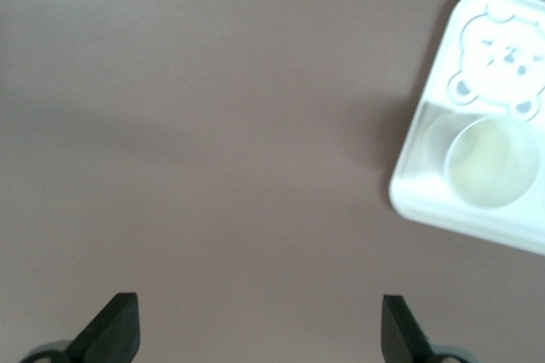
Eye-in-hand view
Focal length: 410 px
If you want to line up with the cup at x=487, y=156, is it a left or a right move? right
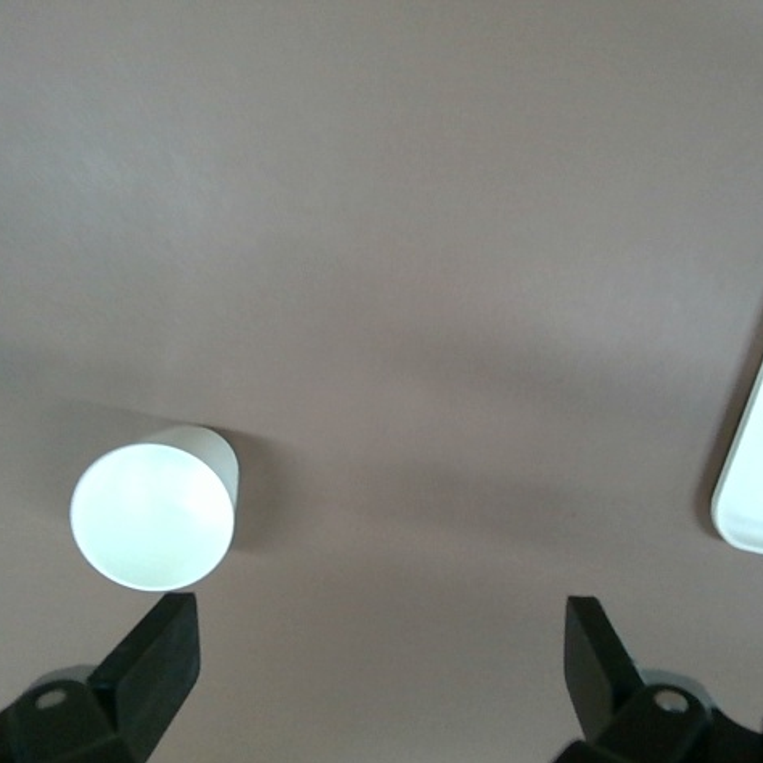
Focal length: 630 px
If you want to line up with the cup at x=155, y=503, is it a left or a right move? left
